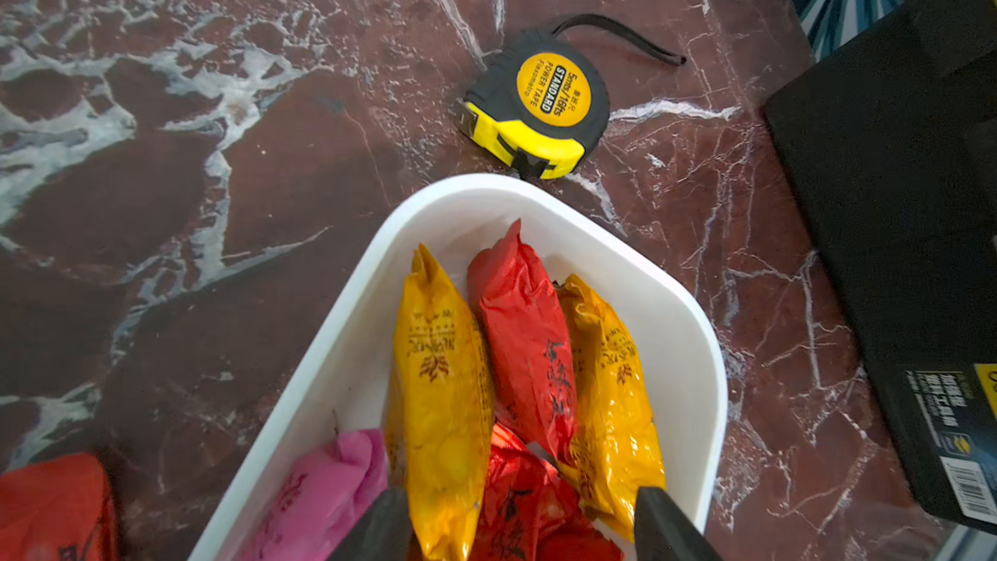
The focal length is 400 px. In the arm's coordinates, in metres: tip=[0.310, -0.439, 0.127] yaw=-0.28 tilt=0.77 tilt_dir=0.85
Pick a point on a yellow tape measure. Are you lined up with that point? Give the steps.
Yellow tape measure: pixel (539, 104)
Spot straight below the gripper: (471, 466)
Error right in the picture: about 0.041 m
Error up in the picture: about 0.155 m
Picture right, in the arm's axes = (cos(yaw), sin(yaw)) = (cos(-0.28), sin(-0.28)) = (0.961, -0.276)
Picture up, in the arm's axes = (-sin(yaw), cos(yaw)) = (0.276, 0.961)
Move = error right * picture right + error up * picture up = 0.041 * (0.961, -0.276) + 0.155 * (0.276, 0.961) = (0.082, 0.138) m
Goal = tip + move = (0.310, -0.439) + (0.082, 0.138) = (0.392, -0.301) m
Length of the move = sqrt(0.082^2 + 0.138^2) = 0.161 m
Lined up (within 0.02 m)? 0.161 >= 0.02, so no
